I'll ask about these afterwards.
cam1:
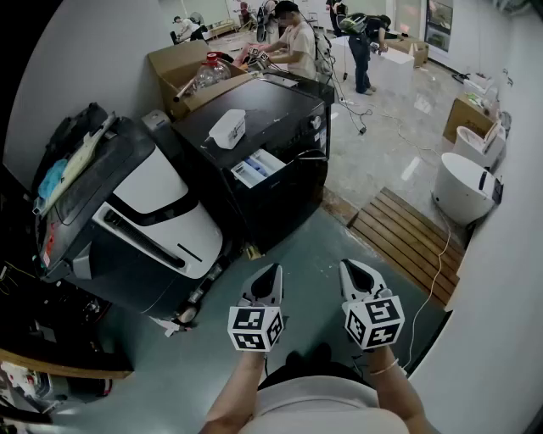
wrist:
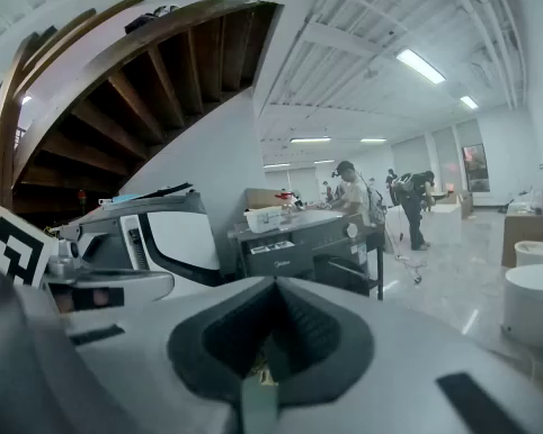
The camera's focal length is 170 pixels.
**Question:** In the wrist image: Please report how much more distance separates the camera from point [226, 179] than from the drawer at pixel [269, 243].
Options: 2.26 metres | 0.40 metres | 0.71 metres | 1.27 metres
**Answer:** 1.27 metres

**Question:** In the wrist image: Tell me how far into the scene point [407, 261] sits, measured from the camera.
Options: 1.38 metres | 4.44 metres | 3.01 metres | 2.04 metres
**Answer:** 2.04 metres

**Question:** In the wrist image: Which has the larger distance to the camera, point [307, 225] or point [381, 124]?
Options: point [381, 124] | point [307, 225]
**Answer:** point [381, 124]

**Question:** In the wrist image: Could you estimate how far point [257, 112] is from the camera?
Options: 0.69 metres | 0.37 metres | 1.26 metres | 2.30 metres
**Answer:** 2.30 metres

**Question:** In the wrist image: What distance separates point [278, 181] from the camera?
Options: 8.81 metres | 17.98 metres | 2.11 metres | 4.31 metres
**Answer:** 4.31 metres

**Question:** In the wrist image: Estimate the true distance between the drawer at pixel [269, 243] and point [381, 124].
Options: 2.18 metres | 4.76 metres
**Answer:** 4.76 metres

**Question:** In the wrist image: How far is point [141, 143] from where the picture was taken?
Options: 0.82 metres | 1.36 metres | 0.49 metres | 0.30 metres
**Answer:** 1.36 metres

